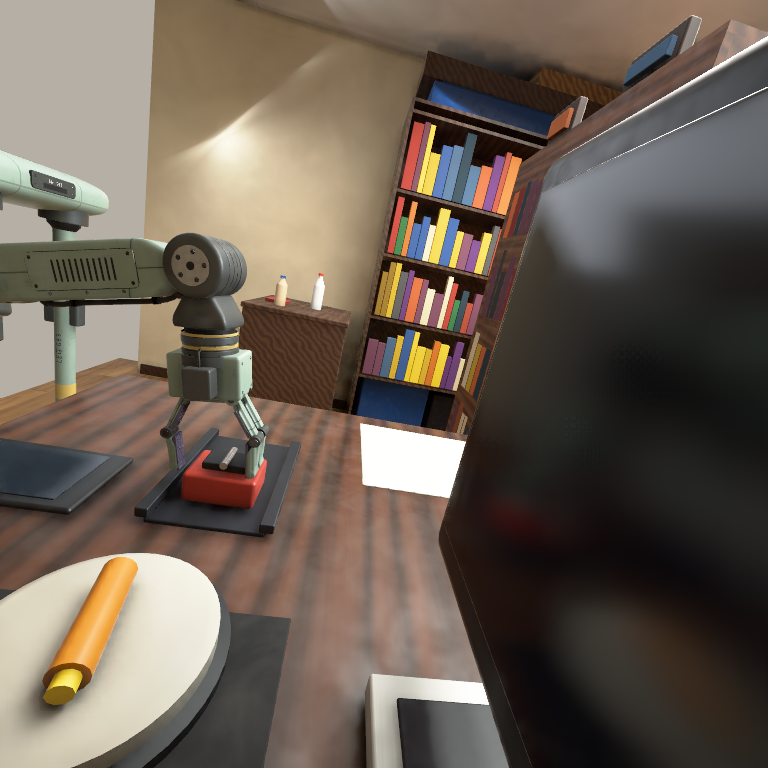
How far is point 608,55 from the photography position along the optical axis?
218.0 centimetres

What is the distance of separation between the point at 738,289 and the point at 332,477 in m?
0.577

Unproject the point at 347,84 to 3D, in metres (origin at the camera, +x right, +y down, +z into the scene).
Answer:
(-0.256, -2.103, 2.604)

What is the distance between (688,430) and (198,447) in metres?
0.612

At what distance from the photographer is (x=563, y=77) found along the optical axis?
7.807ft

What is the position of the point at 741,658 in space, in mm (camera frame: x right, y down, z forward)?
(87, 67, 91)

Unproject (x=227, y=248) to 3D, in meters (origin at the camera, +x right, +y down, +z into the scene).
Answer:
(-0.176, -0.152, 0.417)

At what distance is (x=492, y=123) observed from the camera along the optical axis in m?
2.316

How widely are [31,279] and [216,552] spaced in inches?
14.56

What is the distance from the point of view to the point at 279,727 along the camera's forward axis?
0.272 m

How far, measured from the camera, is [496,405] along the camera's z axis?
25.1cm

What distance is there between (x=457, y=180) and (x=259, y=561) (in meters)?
2.568

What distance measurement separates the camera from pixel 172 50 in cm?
247.7

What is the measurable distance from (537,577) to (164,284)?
441mm

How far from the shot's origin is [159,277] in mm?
407

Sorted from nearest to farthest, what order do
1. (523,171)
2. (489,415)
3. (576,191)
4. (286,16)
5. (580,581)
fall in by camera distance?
(580,581), (576,191), (489,415), (523,171), (286,16)

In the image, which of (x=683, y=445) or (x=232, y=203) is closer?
(x=683, y=445)

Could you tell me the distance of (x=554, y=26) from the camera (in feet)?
6.746

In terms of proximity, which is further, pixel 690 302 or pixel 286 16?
pixel 286 16

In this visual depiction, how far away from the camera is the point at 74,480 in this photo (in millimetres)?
462

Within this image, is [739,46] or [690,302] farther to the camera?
[739,46]

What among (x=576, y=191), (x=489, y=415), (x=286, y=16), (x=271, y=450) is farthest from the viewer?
(x=286, y=16)

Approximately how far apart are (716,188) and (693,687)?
14.9 cm
